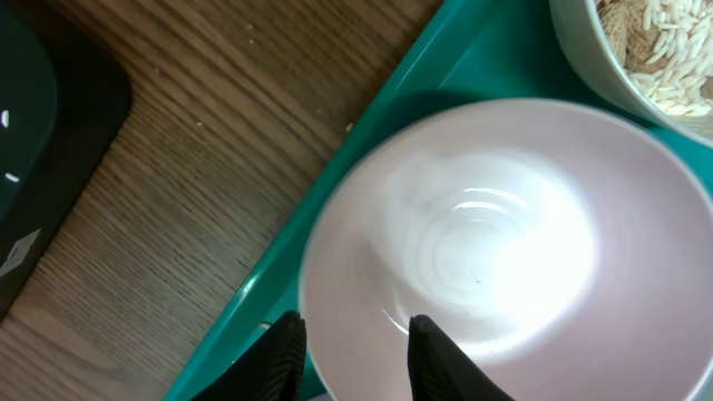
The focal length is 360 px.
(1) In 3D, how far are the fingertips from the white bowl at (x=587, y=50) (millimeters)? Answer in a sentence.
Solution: Measured at the fingertips, my distance to the white bowl at (x=587, y=50) is 101mm.
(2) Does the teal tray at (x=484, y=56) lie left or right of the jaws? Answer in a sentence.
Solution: Compared with the jaws, the teal tray at (x=484, y=56) is off to the right.
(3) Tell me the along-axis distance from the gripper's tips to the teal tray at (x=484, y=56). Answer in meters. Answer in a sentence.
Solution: Only counting the approach direction, the teal tray at (x=484, y=56) is forward of the fingertip plane by 0.072m.
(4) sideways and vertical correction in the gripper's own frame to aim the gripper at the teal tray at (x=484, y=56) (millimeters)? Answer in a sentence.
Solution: To center the teal tray at (x=484, y=56) on the tool axis, the gripper moves 47mm to the right and 62mm up.
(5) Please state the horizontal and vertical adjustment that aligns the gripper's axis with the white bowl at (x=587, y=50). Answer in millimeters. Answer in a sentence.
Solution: To center the white bowl at (x=587, y=50) on the tool axis, the gripper moves 66mm to the right and 66mm up.
